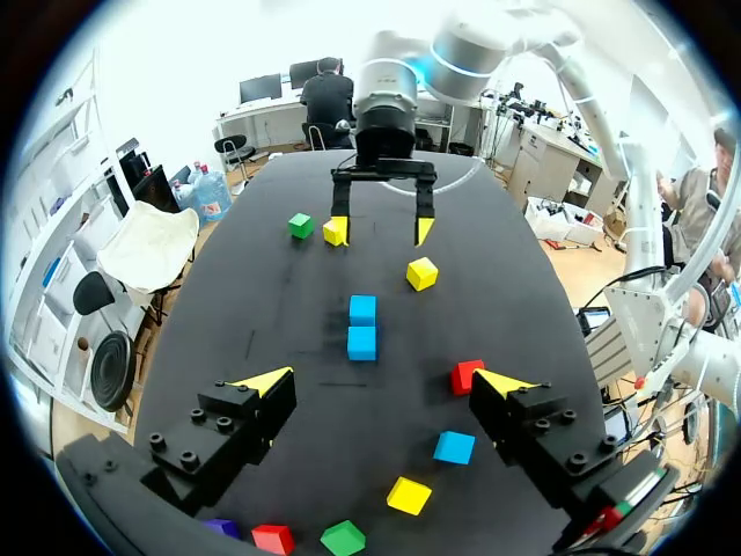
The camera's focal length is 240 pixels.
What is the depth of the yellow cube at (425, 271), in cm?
32.8
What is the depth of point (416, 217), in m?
0.29
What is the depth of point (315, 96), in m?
1.43
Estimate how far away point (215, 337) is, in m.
0.28
